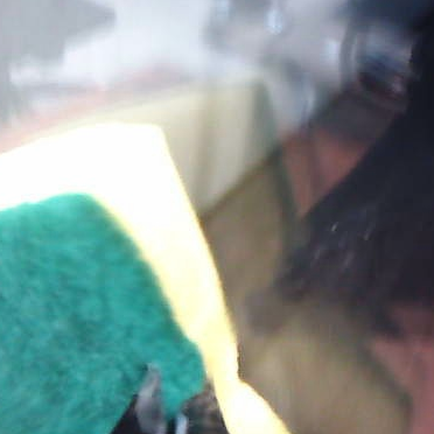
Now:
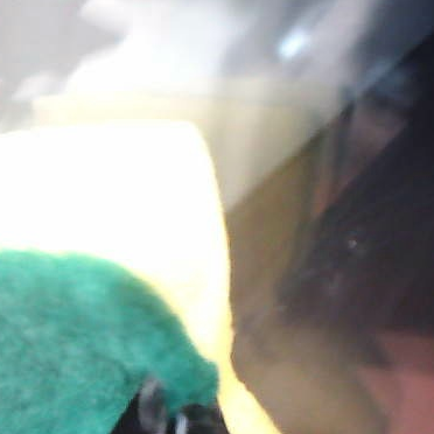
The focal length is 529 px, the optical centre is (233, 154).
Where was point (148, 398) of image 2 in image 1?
on the gripper
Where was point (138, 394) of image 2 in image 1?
on the gripper
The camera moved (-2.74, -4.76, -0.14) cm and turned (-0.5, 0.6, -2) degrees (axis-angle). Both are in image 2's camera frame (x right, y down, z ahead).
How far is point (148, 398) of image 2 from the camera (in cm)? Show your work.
Match in image 1: it moves with the camera, so can't triangulate
Depth ≈ 8.2 cm
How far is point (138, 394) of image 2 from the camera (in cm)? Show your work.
Match in image 1: it moves with the camera, so can't triangulate
Depth ≈ 8.3 cm
